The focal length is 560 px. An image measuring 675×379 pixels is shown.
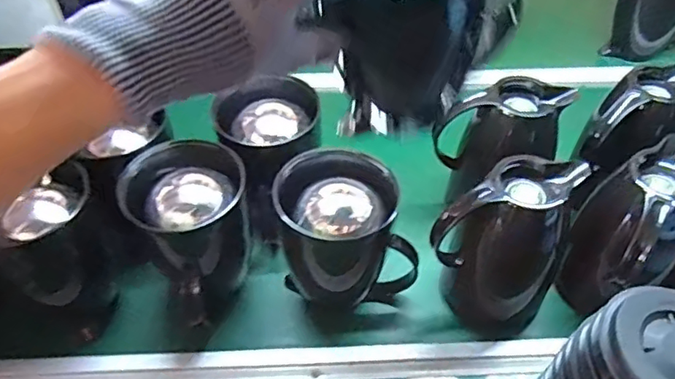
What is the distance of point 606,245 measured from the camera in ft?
2.125

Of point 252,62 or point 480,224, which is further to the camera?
point 480,224

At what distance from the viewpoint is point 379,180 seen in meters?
0.611

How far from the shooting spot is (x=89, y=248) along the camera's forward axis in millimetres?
638

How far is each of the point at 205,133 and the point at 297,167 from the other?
18.2 centimetres

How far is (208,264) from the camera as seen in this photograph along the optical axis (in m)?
0.652

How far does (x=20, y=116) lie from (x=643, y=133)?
68.3cm

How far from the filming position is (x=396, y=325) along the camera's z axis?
706mm

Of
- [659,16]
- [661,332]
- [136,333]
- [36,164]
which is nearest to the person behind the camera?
[36,164]

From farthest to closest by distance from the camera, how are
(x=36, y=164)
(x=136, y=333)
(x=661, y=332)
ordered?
(x=136, y=333)
(x=661, y=332)
(x=36, y=164)

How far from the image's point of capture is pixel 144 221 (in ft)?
1.898

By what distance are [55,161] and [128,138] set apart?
429 mm

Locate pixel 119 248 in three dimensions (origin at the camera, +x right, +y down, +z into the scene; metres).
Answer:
(-0.256, 0.071, 0.663)

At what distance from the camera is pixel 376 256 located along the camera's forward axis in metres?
0.616

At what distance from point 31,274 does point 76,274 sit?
1.94 inches

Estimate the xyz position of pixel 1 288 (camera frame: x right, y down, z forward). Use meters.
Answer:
(-0.358, 0.107, 0.602)

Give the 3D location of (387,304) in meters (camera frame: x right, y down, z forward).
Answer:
(0.064, 0.148, 0.708)

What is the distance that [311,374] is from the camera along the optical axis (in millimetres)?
635

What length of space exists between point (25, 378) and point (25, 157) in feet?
1.597

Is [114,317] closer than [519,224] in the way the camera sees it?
No

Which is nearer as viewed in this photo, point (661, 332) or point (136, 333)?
point (661, 332)

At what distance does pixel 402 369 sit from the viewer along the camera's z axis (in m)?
0.641

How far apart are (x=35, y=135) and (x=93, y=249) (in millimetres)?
418
